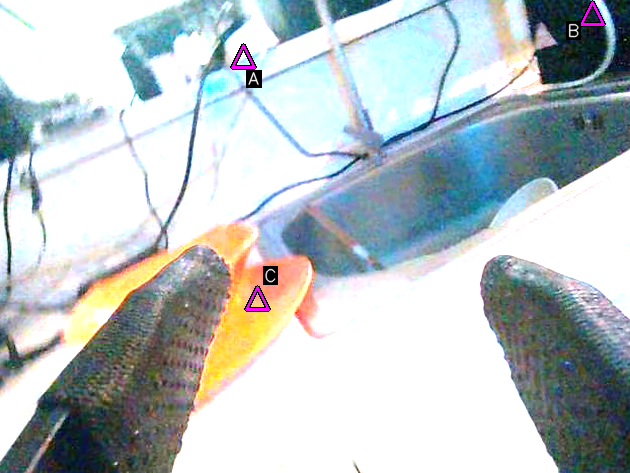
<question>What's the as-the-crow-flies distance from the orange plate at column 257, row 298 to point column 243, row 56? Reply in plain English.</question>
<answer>In the real scene, the orange plate at column 257, row 298 and point column 243, row 56 are separated by 0.437 m, point to point.</answer>
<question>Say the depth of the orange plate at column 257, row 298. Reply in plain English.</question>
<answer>In camera coordinates, the orange plate at column 257, row 298 has a depth of 0.402 m.</answer>
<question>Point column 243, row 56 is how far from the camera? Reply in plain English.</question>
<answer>From the viewpoint of this photo, point column 243, row 56 is 0.655 m away.</answer>
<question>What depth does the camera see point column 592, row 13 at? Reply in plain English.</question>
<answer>The range from the camera to point column 592, row 13 is 0.577 m.</answer>
